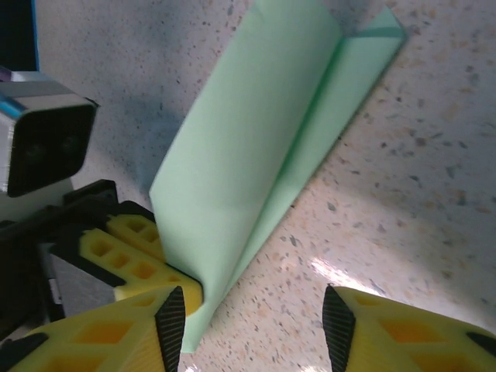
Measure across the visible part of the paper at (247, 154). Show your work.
Actual span: about 5.7 cm
Edge pixels: (188, 114), (300, 190)
Apparent span = sqrt((300 - 188)^2 + (190 - 114)^2) = 135 px
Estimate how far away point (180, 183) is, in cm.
12.6
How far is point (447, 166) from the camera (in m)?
0.092
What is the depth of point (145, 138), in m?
0.235
